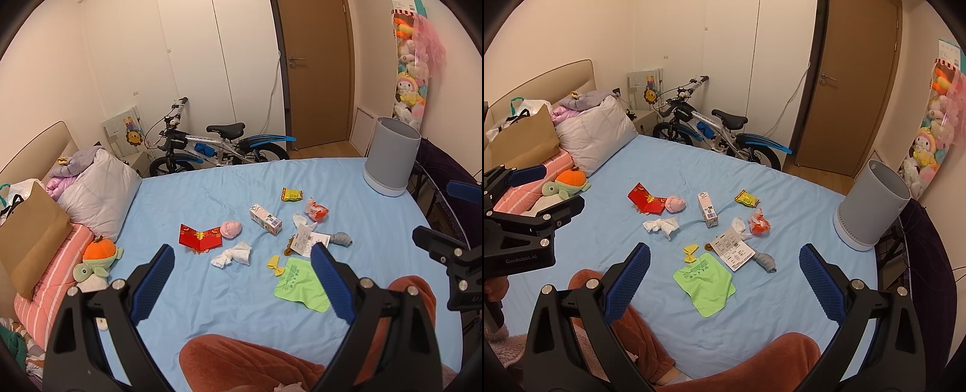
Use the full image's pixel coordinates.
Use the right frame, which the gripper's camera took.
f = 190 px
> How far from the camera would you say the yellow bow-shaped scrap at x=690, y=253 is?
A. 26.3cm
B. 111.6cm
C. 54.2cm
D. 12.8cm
C
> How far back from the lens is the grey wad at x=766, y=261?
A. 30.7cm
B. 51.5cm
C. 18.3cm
B
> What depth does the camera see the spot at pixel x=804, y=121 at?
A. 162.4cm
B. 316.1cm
A
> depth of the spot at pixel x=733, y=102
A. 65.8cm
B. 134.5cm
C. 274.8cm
B
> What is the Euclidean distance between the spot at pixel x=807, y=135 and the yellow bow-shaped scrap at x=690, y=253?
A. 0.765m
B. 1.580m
B
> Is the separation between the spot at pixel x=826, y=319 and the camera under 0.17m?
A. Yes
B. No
B
